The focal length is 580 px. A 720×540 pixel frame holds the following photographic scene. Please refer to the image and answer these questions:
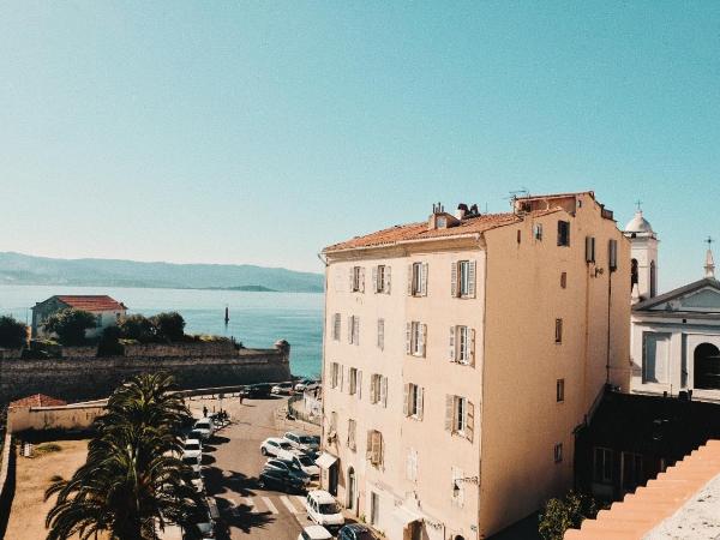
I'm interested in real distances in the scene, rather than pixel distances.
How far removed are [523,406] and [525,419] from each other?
0.62 m

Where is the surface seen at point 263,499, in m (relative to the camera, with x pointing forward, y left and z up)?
(35.97, 5.95, -14.16)

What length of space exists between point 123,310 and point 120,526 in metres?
63.1

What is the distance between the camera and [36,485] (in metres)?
38.4

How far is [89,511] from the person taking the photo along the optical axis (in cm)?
2097

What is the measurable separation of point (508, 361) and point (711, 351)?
55.2 feet

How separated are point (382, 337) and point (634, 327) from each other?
56.5 ft

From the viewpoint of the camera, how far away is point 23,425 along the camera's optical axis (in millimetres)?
49281

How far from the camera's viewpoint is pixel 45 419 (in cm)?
4997

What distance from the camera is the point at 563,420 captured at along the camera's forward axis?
29.0 metres

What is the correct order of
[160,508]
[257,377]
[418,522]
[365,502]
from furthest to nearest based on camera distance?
[257,377]
[365,502]
[418,522]
[160,508]

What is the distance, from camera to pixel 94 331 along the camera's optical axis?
73.9 m

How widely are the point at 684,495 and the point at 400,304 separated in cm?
2334

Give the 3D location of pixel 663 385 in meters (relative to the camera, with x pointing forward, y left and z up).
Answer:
(35.88, -18.62, -7.12)

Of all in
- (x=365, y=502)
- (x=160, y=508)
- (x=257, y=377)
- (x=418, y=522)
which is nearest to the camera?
(x=160, y=508)

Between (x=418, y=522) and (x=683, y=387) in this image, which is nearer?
(x=418, y=522)

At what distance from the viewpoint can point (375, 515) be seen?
31969mm

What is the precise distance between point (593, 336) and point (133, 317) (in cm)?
6074

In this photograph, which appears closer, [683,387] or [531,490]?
[531,490]

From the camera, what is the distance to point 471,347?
82.4 feet

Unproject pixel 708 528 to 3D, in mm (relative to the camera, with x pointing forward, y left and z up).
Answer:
(4066, -2428, -1801)

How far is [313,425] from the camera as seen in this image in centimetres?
5478

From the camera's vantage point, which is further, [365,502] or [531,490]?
[365,502]
